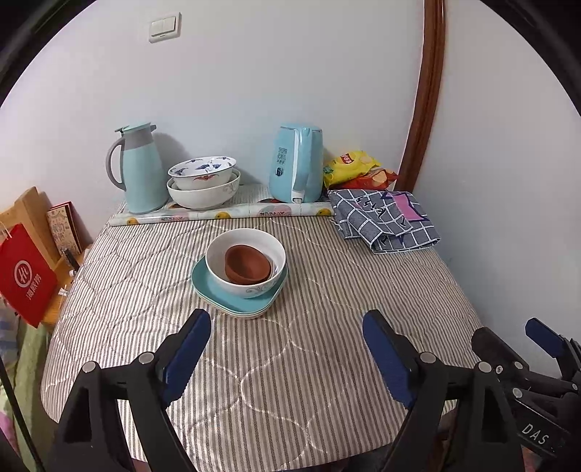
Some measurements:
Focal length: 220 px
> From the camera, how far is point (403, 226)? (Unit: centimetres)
50.3 cm
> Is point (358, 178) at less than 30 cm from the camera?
no
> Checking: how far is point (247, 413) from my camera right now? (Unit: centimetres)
22.8 cm
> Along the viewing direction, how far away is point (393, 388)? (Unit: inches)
2.7 in
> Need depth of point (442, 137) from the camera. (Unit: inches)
20.3 in
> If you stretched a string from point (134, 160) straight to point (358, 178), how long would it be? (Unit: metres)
0.602 m
